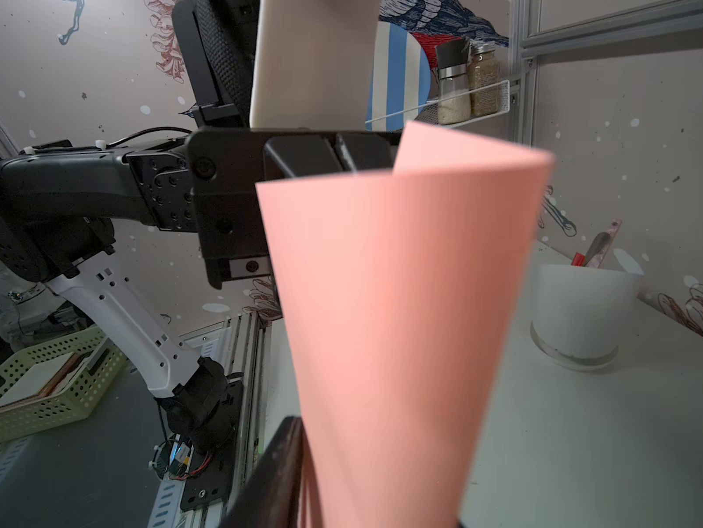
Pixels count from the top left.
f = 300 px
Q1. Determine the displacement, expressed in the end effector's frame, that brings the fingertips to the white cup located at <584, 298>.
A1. 32.7 cm to the right, then 13.1 cm down, then 27.5 cm forward

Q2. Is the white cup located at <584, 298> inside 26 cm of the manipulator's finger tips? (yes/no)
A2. no

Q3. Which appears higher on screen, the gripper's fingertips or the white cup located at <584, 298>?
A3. the white cup located at <584, 298>

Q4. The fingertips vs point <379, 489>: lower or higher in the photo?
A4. higher

